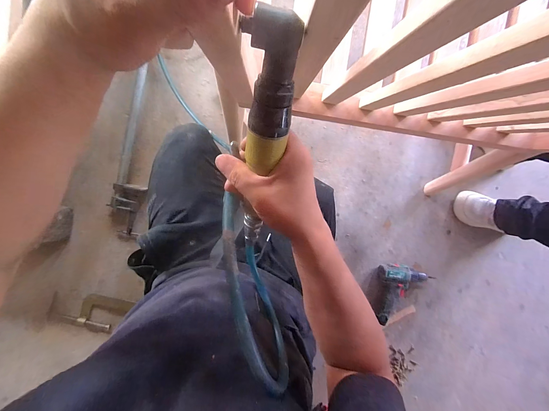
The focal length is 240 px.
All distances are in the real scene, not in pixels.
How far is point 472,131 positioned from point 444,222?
19.18 inches

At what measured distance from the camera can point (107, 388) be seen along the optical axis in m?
0.191

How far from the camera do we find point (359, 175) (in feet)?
2.641

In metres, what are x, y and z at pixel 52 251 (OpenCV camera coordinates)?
(-0.682, 0.142, 0.736)

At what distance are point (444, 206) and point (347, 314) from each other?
744mm

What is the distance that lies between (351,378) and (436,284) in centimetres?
73.5

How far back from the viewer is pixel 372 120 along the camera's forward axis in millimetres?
427

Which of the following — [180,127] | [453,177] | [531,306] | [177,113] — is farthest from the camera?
[531,306]

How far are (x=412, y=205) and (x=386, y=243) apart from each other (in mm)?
157

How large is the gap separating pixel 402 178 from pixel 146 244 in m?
0.792

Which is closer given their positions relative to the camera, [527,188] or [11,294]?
[11,294]

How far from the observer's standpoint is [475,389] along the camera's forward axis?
847 millimetres

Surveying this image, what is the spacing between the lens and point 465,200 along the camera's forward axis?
783mm

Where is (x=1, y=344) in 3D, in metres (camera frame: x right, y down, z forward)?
(-0.855, 0.437, 0.749)

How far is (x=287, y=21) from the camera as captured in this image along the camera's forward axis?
0.548ft

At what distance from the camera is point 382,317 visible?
0.798m

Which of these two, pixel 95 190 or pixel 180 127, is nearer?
pixel 180 127

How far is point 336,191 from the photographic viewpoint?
31.63 inches

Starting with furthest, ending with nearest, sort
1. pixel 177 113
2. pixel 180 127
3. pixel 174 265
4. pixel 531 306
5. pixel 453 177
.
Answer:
pixel 531 306
pixel 177 113
pixel 453 177
pixel 180 127
pixel 174 265

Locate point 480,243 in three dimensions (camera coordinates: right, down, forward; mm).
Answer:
(710, 133, 821)

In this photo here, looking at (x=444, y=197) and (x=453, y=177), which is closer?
(x=453, y=177)

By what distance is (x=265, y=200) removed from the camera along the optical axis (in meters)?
0.244

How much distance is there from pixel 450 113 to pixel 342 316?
360 millimetres
